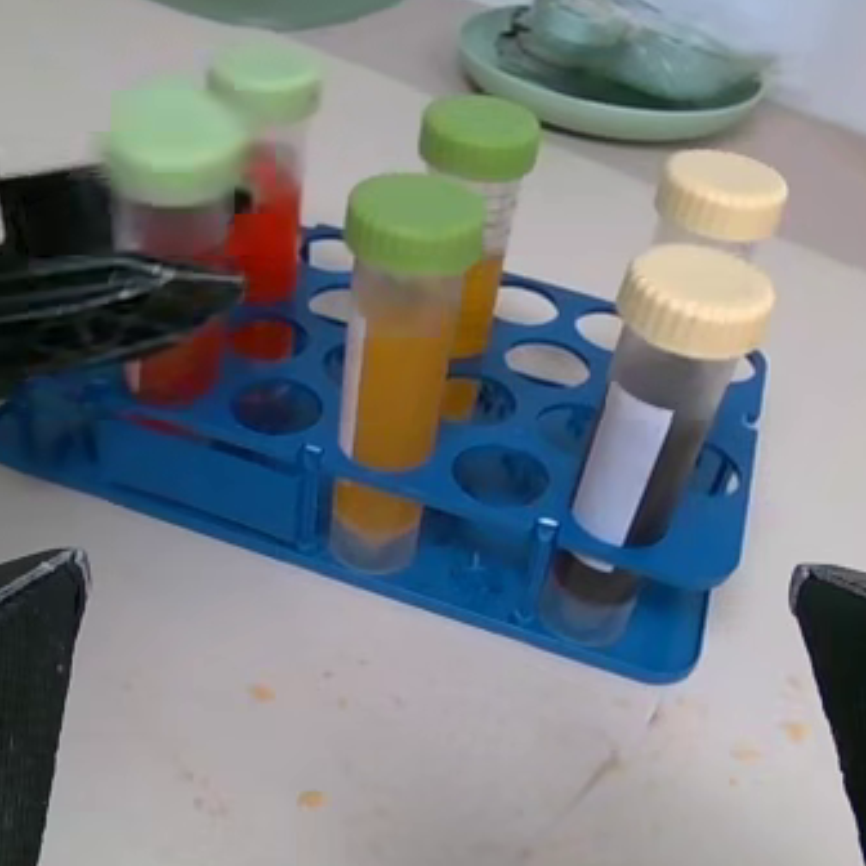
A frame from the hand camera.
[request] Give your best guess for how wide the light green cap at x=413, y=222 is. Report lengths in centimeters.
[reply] Approximately 3.4 centimetres.
